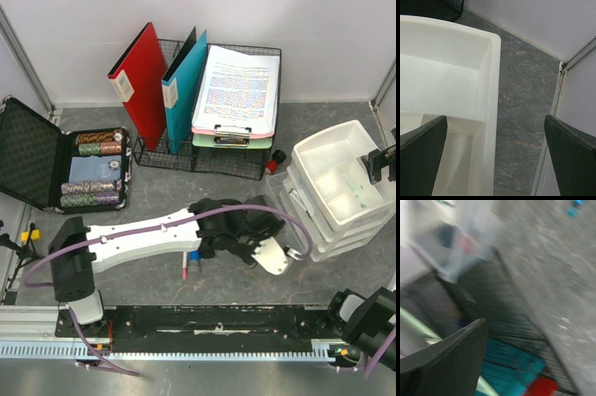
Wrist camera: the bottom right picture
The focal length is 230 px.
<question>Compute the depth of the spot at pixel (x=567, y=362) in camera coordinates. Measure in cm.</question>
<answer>46.2 centimetres from the camera.</answer>
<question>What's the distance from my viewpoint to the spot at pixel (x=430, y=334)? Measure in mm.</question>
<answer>The camera is 331 millimetres from the spot at pixel (x=430, y=334).</answer>
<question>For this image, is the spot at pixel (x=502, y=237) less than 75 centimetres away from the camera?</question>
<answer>Yep.</answer>
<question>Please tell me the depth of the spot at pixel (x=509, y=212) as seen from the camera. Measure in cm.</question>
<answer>Roughly 32.5 centimetres from the viewpoint.</answer>
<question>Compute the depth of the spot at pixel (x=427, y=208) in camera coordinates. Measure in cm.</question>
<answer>Roughly 30.4 centimetres.</answer>
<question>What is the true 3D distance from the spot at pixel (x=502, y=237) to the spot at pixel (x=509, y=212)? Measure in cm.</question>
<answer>Close to 5.4 centimetres.</answer>
